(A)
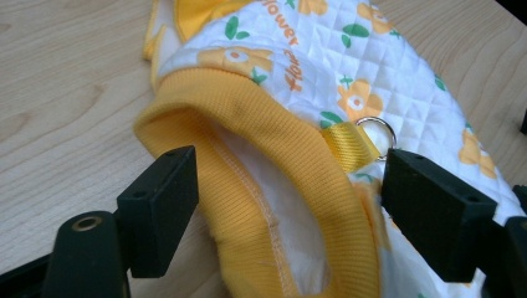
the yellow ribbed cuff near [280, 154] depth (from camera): 0.10 meters
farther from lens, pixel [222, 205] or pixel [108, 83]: pixel [108, 83]
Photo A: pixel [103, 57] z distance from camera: 0.14 meters
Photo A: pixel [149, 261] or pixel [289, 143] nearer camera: pixel [149, 261]
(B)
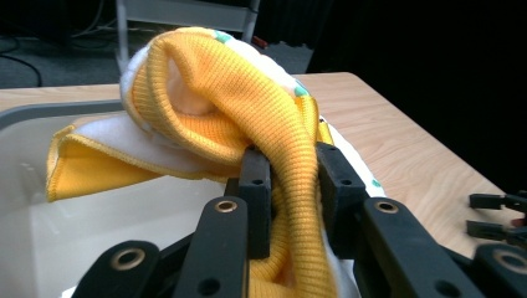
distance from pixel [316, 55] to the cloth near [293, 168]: 1.58 meters
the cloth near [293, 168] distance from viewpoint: 0.09 meters
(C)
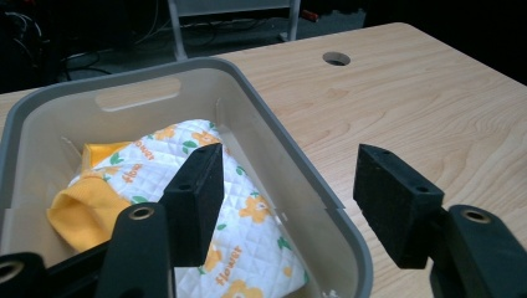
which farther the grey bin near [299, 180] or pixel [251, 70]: pixel [251, 70]
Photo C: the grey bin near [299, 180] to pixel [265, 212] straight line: 0.05 meters
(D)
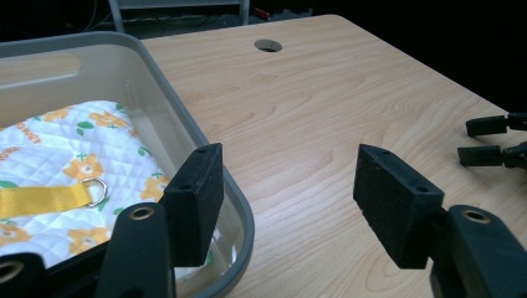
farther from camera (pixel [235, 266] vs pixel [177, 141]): pixel [177, 141]
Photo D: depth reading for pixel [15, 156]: 0.19 meters
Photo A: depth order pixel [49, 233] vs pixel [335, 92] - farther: pixel [335, 92]
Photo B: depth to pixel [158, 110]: 0.09 meters
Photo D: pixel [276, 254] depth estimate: 0.22 meters
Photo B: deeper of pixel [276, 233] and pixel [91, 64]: pixel [91, 64]
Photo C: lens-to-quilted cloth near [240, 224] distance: 0.23 meters
